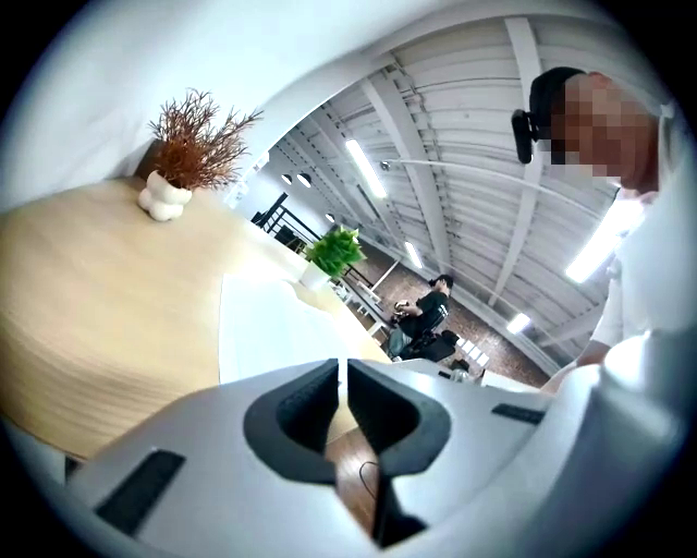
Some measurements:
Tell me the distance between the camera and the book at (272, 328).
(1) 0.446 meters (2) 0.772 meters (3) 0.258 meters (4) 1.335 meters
3
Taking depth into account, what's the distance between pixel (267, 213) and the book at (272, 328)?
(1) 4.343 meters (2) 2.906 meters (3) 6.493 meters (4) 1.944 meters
1
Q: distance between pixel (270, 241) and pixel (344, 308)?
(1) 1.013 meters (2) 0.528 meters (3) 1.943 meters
2
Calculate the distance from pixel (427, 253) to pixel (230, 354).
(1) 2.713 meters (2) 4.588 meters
2
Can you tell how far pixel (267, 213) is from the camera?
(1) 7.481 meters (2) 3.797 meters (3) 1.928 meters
2
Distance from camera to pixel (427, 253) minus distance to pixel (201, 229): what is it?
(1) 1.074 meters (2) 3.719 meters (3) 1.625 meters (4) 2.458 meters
2
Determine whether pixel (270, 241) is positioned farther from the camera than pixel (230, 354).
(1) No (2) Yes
2
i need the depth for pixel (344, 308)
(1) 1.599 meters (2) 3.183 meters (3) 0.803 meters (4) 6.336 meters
3
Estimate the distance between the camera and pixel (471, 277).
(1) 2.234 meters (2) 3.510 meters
2
